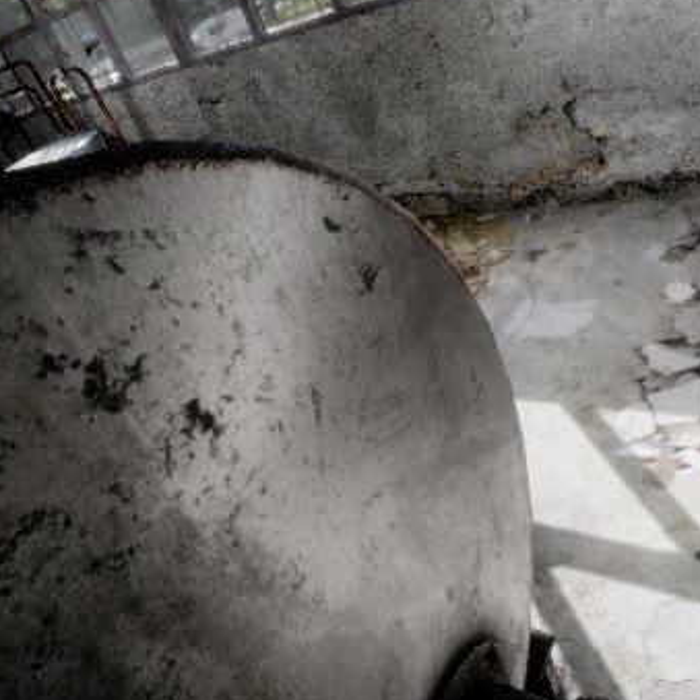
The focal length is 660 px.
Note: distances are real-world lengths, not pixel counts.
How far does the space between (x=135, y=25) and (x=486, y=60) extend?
162ft

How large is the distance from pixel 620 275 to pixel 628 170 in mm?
1445

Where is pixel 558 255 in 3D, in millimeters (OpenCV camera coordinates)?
(2158, -990, 7057)

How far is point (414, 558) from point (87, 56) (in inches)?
2420

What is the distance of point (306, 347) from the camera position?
5.84 feet

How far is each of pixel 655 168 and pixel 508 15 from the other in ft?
7.09

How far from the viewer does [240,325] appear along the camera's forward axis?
1.57 metres

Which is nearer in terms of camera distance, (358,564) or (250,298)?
(250,298)

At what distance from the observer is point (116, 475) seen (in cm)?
131

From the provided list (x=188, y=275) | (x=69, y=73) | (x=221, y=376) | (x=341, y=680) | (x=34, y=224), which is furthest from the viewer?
(x=69, y=73)

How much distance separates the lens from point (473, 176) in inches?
318

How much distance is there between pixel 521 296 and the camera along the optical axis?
6.72 meters

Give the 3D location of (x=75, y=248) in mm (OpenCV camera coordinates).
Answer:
(-517, -189, 1209)

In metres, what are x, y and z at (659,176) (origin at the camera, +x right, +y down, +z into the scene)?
(3.18, -1.79, 7.05)

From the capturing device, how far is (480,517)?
2756 millimetres

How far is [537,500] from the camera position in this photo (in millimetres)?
4749

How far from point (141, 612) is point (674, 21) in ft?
22.0

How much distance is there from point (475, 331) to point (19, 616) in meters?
1.90

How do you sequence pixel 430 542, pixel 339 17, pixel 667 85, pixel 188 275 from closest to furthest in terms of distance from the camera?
1. pixel 188 275
2. pixel 430 542
3. pixel 667 85
4. pixel 339 17

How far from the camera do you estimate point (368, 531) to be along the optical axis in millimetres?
2084

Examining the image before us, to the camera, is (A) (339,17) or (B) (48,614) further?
(A) (339,17)

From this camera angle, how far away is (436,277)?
2336 millimetres

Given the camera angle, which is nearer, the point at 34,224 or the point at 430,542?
the point at 34,224
